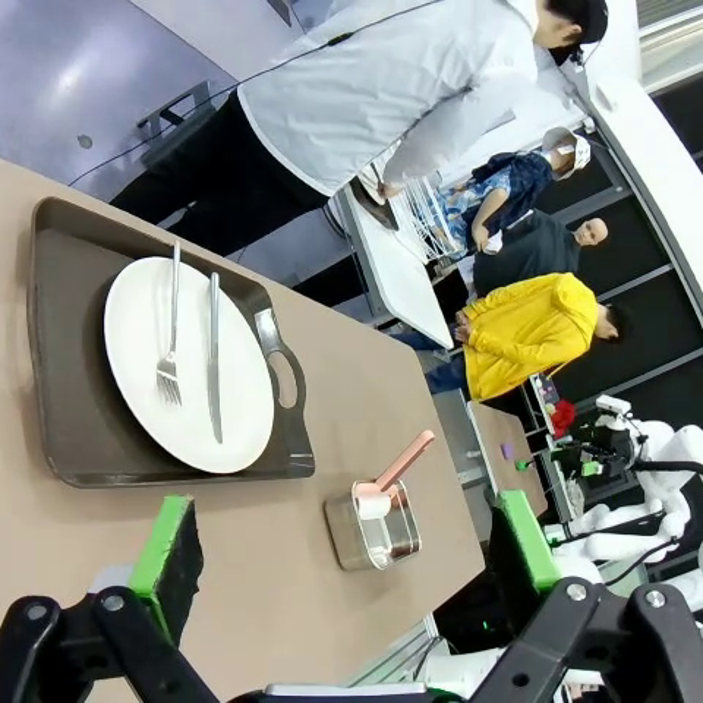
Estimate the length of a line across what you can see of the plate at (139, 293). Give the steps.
Real size ~ 24.9 cm
Opposite edges: (131, 266), (246, 464)
Size in pixels = sqrt((246 - 131)**2 + (464 - 266)**2) = 229 px
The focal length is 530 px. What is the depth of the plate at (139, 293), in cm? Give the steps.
Depth = focal length * real size / size in pixels = 530 * 24.9 / 229 = 57.6 cm
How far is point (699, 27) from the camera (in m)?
2.92
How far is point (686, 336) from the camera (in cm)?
329.6
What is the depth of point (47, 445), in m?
0.37
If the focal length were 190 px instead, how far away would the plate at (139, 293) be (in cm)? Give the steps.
Depth = focal length * real size / size in pixels = 190 * 24.9 / 229 = 20.7 cm
